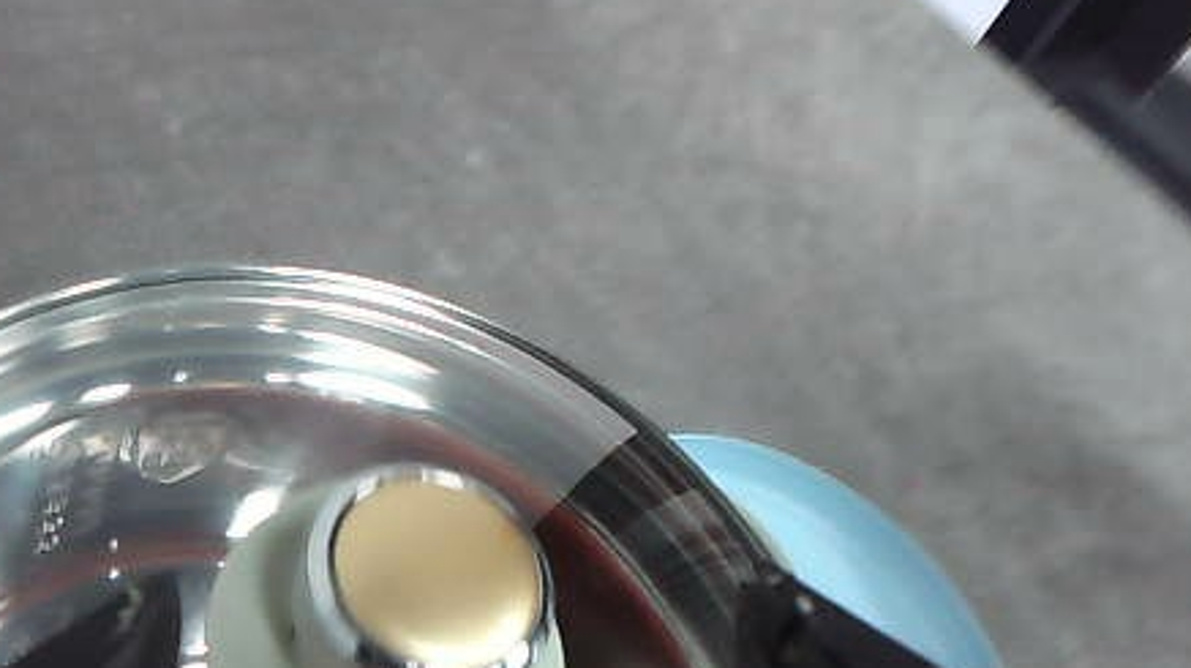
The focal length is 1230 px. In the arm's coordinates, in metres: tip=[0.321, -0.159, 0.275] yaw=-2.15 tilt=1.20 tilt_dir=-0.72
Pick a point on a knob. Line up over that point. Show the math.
Knob: pixel (404, 642)
Spot straight below the gripper: below the picture
Gap right in the picture ≈ 0.013 m
Gap up in the picture ≈ 0.041 m
Picture right, in the arm's axes = (cos(yaw), sin(yaw)) = (cos(-2.15), sin(-2.15)) = (-0.547, -0.837)
Picture up, in the arm's axes = (-sin(yaw), cos(yaw)) = (0.837, -0.547)
Move = gap right * picture right + gap up * picture up = 0.013 * (-0.547, -0.837) + 0.041 * (0.837, -0.547) = (0.027, -0.033) m
New position = tip + move = (0.321, -0.159) + (0.027, -0.033) = (0.348, -0.192) m
Length of the move = sqrt(0.027^2 + (-0.033)^2) = 0.043 m
Already lined up (within 0.02 m)? 0.043 >= 0.02, so no
